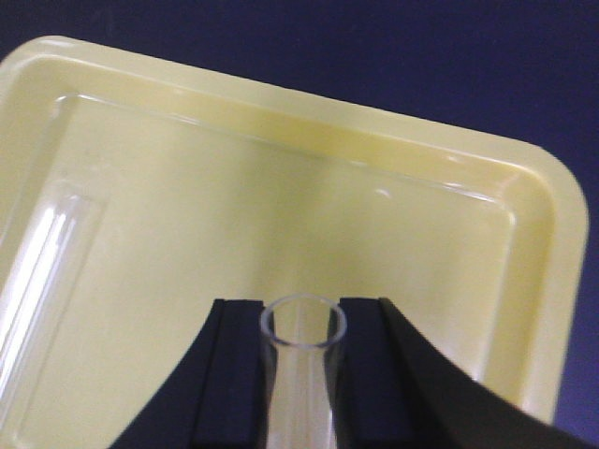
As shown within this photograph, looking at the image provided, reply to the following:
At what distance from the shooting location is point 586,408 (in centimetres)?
22.6

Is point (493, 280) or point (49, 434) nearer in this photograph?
point (493, 280)

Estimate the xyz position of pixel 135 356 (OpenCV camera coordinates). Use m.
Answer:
(-0.093, 0.084, 0.268)

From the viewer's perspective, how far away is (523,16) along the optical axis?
271mm

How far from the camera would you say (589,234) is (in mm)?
242

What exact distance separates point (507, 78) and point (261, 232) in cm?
16.6

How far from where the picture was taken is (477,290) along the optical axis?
0.245m

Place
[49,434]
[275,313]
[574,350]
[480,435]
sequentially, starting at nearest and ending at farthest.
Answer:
[480,435]
[275,313]
[574,350]
[49,434]

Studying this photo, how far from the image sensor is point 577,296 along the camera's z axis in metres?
0.237

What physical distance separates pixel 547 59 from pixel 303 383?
248mm

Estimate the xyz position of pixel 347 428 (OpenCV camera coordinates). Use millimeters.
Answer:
(9, 39, 83)

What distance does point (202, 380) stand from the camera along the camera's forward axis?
8.3 centimetres

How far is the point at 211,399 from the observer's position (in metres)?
0.079

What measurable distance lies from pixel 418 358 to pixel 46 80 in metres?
0.283

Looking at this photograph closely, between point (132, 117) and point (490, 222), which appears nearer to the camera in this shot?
point (490, 222)

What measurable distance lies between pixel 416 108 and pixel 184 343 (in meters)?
0.189

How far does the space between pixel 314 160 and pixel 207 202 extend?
6.9 centimetres

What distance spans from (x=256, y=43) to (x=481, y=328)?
21.2cm

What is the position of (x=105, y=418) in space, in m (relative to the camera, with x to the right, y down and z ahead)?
(-0.109, 0.118, 0.264)

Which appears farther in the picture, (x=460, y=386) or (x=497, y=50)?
(x=497, y=50)

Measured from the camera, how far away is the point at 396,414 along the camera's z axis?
80 mm

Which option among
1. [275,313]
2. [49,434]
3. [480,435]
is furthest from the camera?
[49,434]

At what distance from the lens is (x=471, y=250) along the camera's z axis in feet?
0.816
